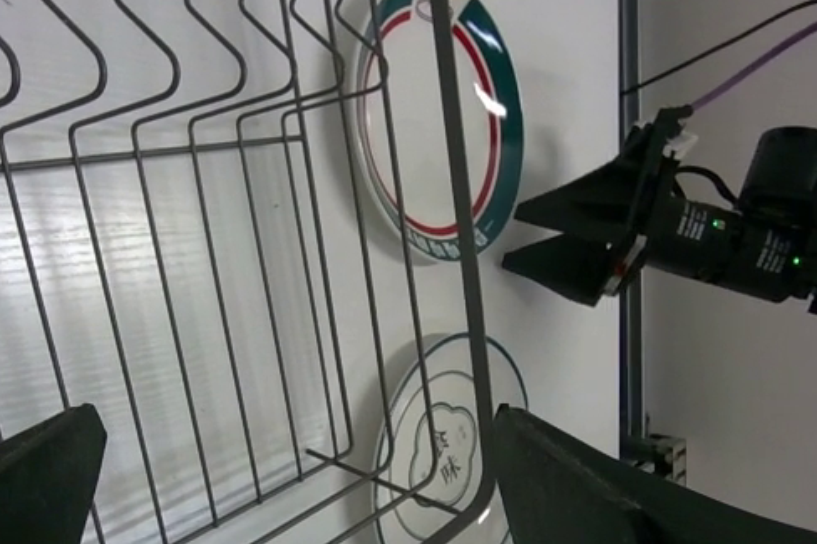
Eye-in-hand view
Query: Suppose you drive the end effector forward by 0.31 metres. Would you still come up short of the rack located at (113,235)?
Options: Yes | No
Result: No
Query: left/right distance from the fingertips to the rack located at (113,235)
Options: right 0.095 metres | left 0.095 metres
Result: left 0.095 metres
